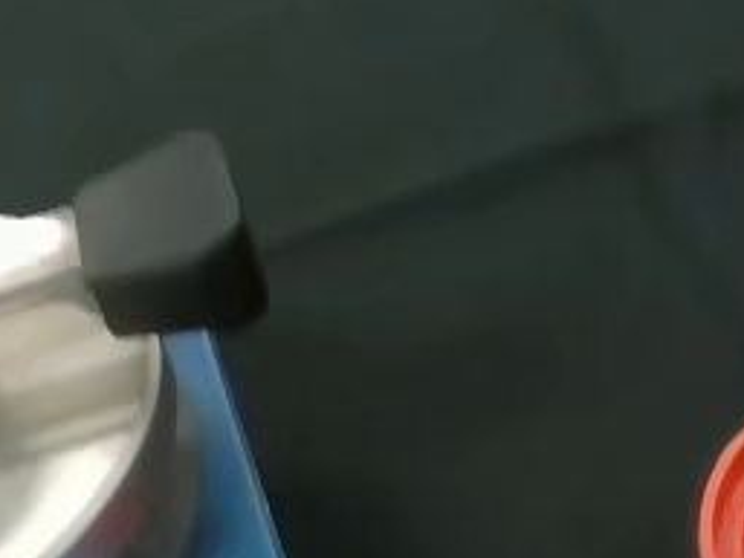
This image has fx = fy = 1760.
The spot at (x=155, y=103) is 0.0cm above the work surface.
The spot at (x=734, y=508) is 4.4cm above the work surface.
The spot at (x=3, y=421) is 9.2cm above the work surface.
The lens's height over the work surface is 28.5cm.
